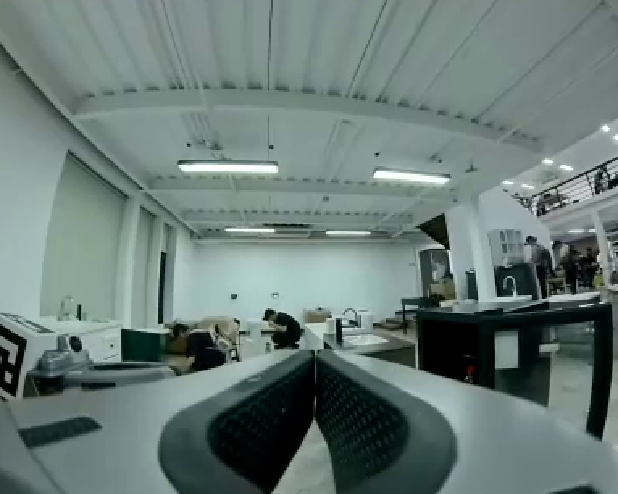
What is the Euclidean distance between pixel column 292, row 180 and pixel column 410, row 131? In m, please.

Roughly 2.104 meters.

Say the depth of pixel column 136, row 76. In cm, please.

Roughly 166.6 centimeters.

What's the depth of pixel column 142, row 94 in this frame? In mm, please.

Roughly 1839 millimeters.

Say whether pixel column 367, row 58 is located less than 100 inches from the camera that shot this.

Yes.

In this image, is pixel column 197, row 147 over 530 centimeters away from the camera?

No.

